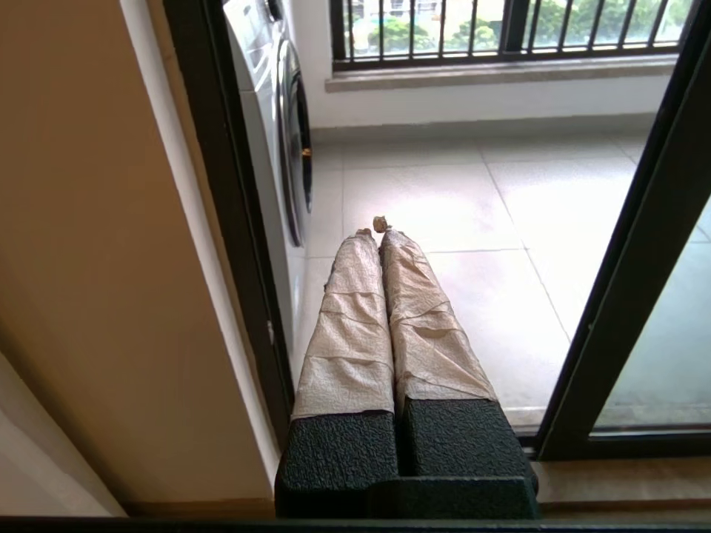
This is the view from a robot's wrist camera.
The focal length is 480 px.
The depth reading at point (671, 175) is 61 centimeters.
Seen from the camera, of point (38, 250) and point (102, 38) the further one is point (38, 250).
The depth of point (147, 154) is 45 centimeters.
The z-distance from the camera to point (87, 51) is 39 centimeters.
